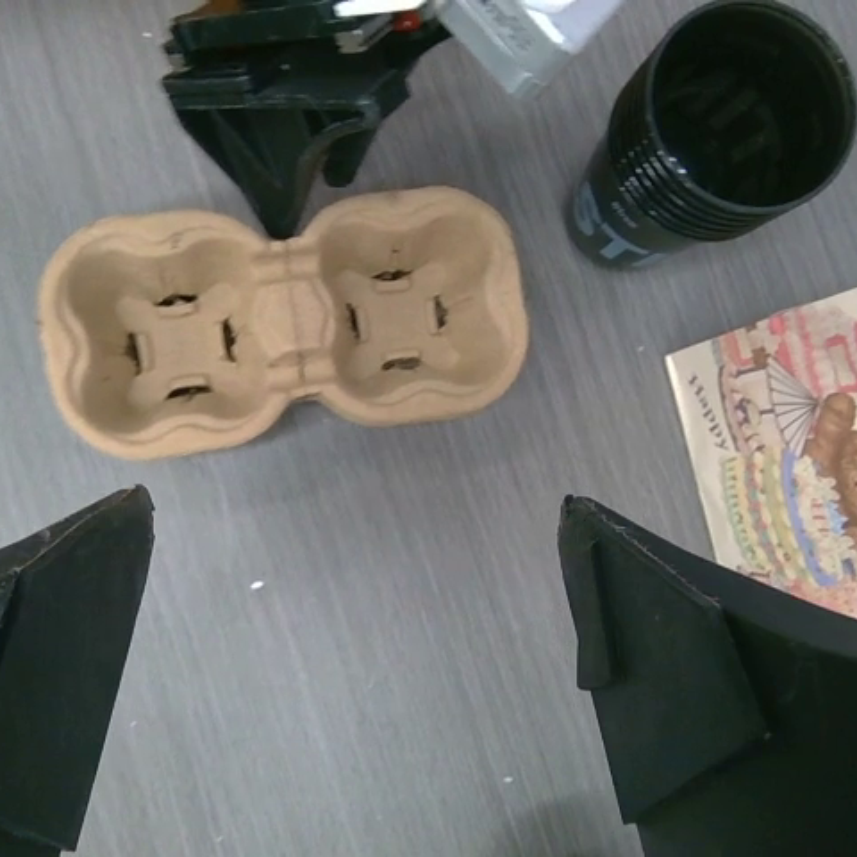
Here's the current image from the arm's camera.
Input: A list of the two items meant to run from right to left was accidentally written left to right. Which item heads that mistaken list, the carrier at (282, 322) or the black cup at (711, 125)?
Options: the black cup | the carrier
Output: the carrier
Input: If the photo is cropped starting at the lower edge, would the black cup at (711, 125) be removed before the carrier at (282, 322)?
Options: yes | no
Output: no
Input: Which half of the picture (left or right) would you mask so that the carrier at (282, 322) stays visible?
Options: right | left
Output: right
